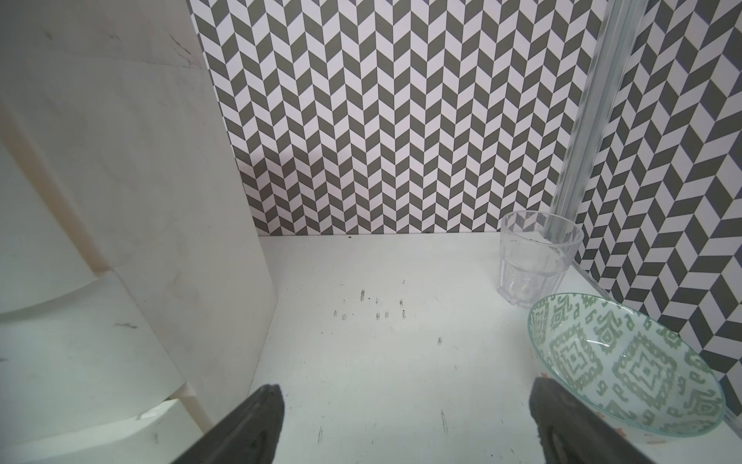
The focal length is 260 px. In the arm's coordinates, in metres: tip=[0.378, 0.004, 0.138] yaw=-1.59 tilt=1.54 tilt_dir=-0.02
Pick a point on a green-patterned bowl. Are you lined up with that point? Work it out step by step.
Green-patterned bowl: pixel (624, 363)
Where the gripper would land, going straight down: below the picture
Error right in the picture ≈ 0.200 m
Error up in the picture ≈ 0.092 m
Picture right, in the arm's axes = (cos(yaw), sin(yaw)) = (cos(-1.59), sin(-1.59)) = (-0.019, -1.000)
Picture up, in the arm's axes = (-sin(yaw), cos(yaw)) = (1.000, -0.019)
Move = error right × picture right + error up × picture up = 0.200 × (-0.019, -1.000) + 0.092 × (1.000, -0.019) = (0.088, -0.202) m
Goal = tip + move = (0.378, 0.004) + (0.088, -0.202) = (0.466, -0.198) m
Distance to move = √(0.088² + (-0.202)²) = 0.220 m
Lined up (within 0.02 m)? 0.220 ≥ 0.02, so no
